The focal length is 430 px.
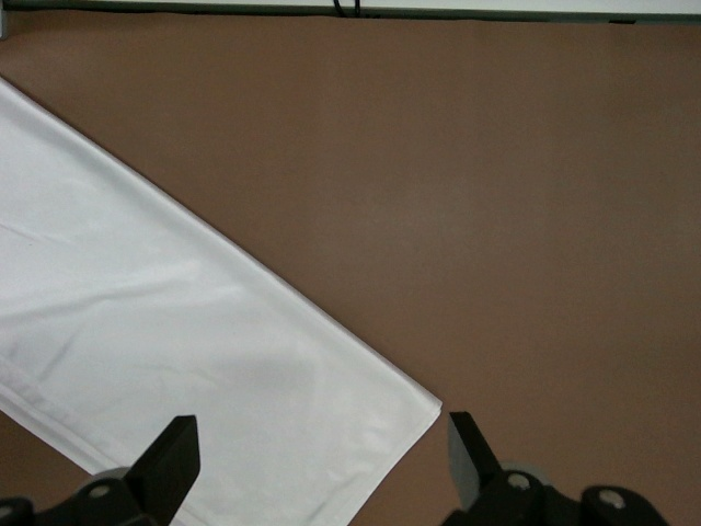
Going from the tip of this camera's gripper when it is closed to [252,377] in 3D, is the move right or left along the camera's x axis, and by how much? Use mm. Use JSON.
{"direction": "left", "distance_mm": 126}

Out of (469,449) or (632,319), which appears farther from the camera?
(632,319)

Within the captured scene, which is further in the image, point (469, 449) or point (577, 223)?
point (577, 223)

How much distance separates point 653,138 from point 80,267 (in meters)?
0.81

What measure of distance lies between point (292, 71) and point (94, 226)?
34.2cm

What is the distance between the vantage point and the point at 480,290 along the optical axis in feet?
1.89

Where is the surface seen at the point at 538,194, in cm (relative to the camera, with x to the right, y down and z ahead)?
(25.3, -9.6, 57.7)

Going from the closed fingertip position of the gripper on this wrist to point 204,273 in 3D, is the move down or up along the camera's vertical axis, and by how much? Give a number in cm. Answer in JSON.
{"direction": "up", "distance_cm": 4.8}

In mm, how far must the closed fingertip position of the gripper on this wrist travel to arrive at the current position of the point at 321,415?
438

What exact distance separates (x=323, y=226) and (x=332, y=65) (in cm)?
22.0

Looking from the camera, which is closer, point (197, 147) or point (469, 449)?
point (469, 449)

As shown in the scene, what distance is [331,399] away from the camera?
57.6cm

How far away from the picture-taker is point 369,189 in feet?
1.89

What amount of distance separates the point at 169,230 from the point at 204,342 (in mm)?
159

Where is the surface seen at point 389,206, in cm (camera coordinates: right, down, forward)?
(4.9, -7.9, 57.5)

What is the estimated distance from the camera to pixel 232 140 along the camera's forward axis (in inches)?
22.57

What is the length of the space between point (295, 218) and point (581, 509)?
50.8cm

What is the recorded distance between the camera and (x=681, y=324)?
1.900ft

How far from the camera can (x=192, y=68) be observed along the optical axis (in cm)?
57.3

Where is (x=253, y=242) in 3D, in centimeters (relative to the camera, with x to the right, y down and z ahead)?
(-13.5, -3.0, 57.5)

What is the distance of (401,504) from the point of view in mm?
578

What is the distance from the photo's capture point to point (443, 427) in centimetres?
57.8

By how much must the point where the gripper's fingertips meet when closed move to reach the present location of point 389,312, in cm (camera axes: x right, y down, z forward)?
(6.0, 0.6, 41.3)

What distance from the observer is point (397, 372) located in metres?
0.58

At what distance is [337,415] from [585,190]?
1.503 feet
